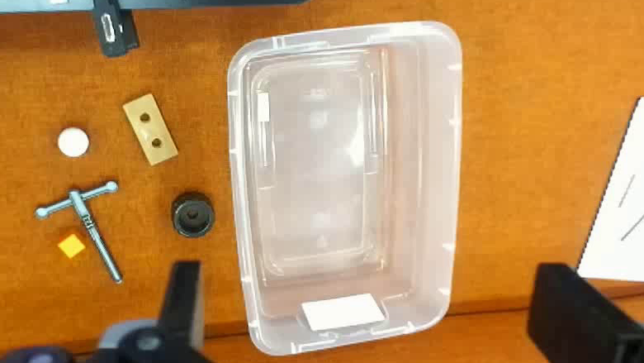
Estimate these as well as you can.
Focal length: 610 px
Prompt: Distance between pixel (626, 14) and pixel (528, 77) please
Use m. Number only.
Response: 0.149

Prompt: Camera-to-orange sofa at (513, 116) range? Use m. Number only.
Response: 0.857

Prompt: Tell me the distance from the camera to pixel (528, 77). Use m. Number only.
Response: 0.847

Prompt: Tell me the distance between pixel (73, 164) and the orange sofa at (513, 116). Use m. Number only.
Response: 0.586

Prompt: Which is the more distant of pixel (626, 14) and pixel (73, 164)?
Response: pixel (626, 14)

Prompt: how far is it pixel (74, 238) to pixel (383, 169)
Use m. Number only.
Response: 0.426

